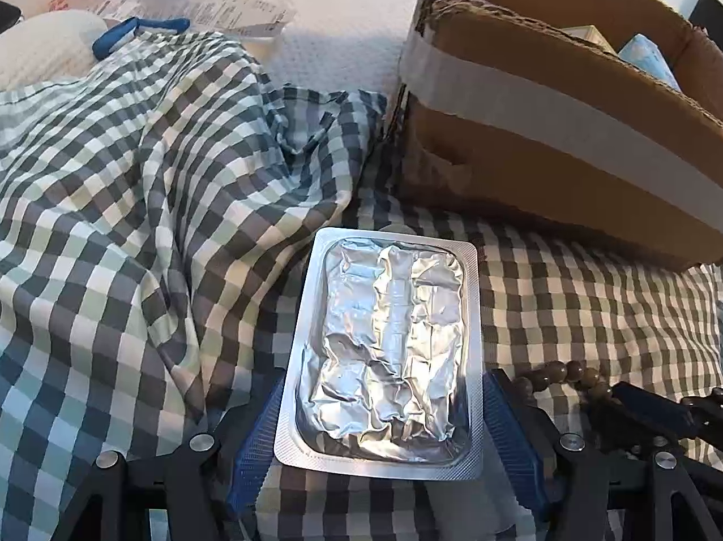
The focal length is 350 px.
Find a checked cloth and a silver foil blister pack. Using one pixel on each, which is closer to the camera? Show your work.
Checked cloth: at (136, 214), depth ≈ 13.9 cm
Silver foil blister pack: at (384, 388), depth ≈ 10.5 cm
Comparison: 10.5 < 13.9
Closer: silver foil blister pack
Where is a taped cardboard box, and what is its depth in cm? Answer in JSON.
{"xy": [529, 125], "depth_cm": 12.6}
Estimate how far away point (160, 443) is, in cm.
8.4
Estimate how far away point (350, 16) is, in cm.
30.3
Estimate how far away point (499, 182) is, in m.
0.163
